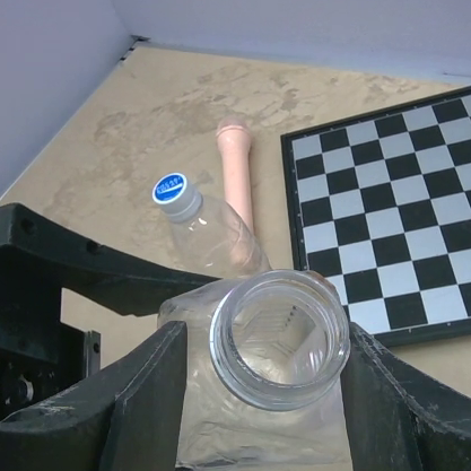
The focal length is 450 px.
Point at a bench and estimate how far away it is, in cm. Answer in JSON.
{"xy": [181, 112], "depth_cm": 71.7}
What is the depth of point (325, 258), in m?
0.481
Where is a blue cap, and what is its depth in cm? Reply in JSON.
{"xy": [169, 189], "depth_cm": 32.5}
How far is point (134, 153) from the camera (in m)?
0.699
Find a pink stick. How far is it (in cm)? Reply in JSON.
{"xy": [235, 168], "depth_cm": 56.8}
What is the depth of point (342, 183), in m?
0.525
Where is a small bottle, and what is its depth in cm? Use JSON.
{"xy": [215, 238], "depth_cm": 35.3}
